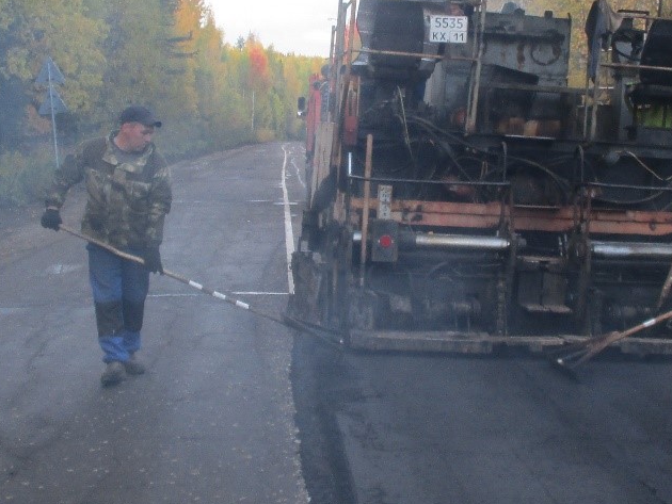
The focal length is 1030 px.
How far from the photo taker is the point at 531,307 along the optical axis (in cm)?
760

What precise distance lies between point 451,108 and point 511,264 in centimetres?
130

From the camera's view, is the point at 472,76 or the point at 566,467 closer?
the point at 566,467

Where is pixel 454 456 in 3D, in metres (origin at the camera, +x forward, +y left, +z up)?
(5.35, -0.61, -1.03)

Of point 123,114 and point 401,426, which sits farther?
point 123,114

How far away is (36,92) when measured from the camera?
3217 centimetres

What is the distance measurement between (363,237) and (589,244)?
166 cm

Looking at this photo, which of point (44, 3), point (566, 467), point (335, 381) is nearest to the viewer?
point (566, 467)

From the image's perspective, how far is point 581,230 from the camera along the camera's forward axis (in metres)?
7.59

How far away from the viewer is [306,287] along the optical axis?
29.4 ft

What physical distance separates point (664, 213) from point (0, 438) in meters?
5.05

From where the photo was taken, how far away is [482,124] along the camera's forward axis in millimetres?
7767

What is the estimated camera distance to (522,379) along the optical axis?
697 centimetres

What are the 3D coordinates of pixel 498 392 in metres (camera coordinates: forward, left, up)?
(6.63, -1.03, -0.88)

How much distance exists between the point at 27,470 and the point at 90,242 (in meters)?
2.26

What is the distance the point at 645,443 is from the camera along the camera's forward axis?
18.4 ft

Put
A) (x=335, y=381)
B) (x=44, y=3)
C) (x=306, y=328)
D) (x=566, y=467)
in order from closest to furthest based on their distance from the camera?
(x=566, y=467) → (x=335, y=381) → (x=306, y=328) → (x=44, y=3)

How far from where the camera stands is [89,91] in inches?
1518

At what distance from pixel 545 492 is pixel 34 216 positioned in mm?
17595

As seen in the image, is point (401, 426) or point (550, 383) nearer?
point (401, 426)

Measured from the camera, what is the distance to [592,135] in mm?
7890

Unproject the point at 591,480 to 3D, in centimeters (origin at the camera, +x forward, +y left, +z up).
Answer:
(501, -122, -108)

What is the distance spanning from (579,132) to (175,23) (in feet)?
162
